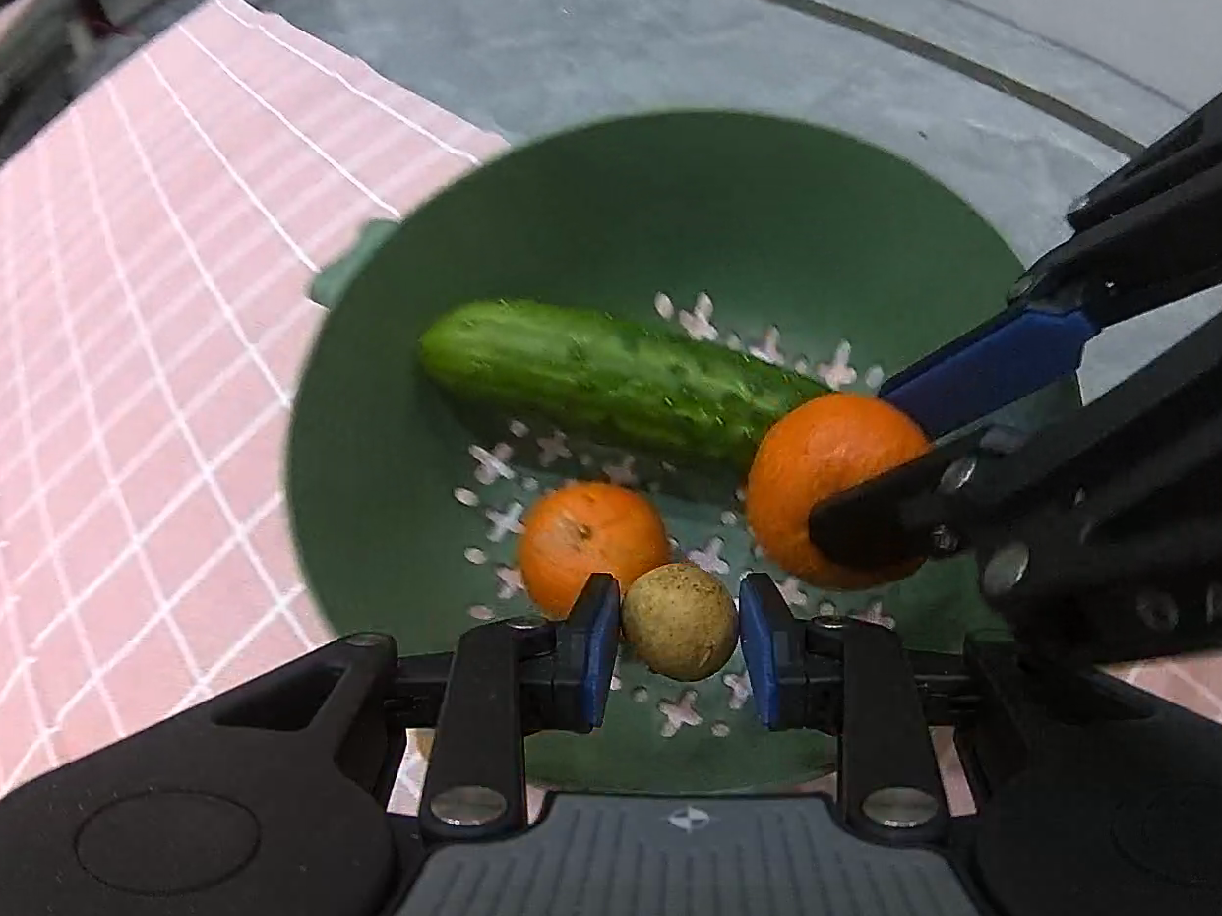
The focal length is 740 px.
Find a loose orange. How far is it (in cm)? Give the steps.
Pixel: (586, 539)
Endpoints: (519, 570), (656, 510)
Span in the image = √((656 - 519)² + (570 - 510)²) = 150 px
True span ≈ 3.9 cm
Distance = focal length · true span / span in the image = 740 · 3.9 / 150 = 19.2 cm
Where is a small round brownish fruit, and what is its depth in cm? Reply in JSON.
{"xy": [682, 623], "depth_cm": 13.5}
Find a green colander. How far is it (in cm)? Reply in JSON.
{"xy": [685, 155], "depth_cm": 21.8}
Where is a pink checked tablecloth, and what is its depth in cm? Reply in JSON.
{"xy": [94, 352], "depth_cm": 29.1}
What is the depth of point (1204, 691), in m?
0.18
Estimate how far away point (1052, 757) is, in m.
0.06
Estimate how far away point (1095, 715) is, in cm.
7.2
